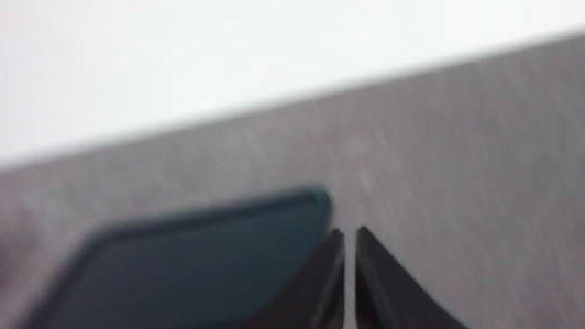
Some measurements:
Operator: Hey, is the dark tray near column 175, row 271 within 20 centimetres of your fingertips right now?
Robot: No.
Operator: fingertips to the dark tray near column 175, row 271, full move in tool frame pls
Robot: Left by 15.1 centimetres / down by 20.5 centimetres / forward by 25.6 centimetres.
